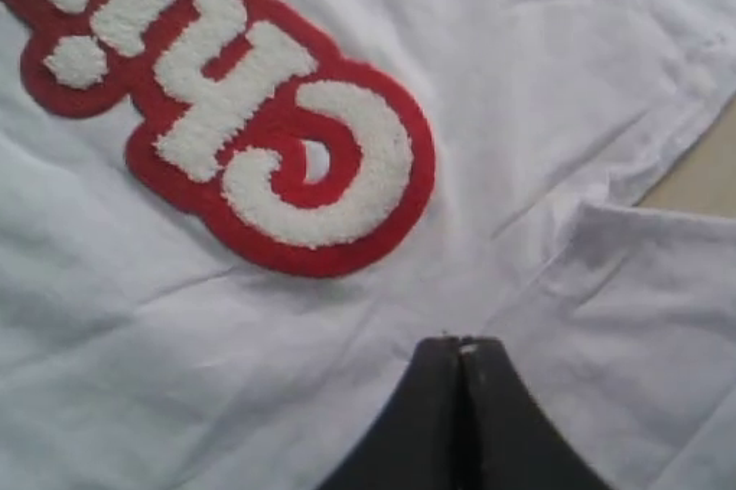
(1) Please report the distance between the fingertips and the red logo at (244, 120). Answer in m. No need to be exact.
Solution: Roughly 0.18 meters.
